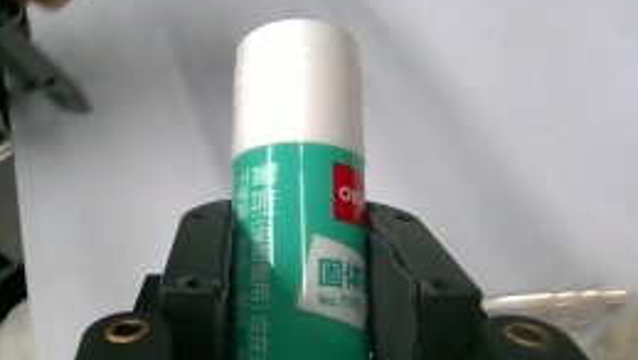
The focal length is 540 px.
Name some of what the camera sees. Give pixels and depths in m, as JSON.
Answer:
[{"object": "white cap", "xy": [299, 90], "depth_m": 0.088}]

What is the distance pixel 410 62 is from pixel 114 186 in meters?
0.19

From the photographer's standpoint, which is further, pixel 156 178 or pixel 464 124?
pixel 156 178

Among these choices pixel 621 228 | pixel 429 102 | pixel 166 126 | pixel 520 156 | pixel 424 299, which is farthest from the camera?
pixel 166 126

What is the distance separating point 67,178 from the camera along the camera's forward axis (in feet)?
1.09

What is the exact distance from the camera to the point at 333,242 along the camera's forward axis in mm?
84

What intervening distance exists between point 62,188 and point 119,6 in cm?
15.9

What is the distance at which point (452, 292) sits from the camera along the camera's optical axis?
0.07 meters

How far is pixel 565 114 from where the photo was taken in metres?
0.27

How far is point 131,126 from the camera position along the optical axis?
0.34 m

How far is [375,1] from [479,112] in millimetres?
102

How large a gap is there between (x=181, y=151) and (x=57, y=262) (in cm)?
10.0

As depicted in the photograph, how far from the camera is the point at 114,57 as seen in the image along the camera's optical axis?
376 millimetres

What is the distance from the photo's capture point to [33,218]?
323 mm

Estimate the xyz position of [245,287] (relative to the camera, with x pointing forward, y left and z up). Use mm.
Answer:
(82, 12, -17)

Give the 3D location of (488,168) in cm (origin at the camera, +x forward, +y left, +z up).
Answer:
(26.6, -7.8, 0.5)

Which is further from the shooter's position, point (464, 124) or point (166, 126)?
point (166, 126)

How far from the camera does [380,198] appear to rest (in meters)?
0.27
